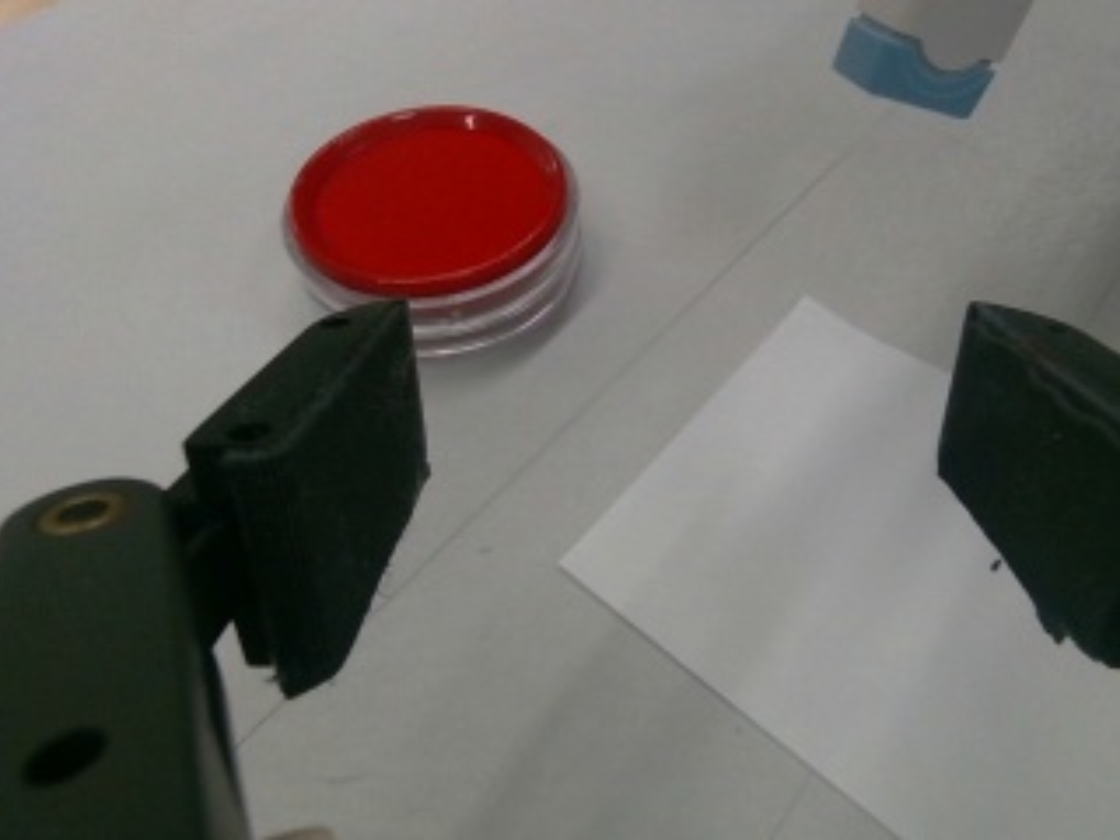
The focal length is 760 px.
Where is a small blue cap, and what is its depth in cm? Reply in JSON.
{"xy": [883, 61], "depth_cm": 13.0}
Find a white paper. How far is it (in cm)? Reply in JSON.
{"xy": [785, 551], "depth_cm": 17.5}
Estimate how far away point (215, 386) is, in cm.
20.0
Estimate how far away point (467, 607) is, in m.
0.168
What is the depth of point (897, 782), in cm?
14.8
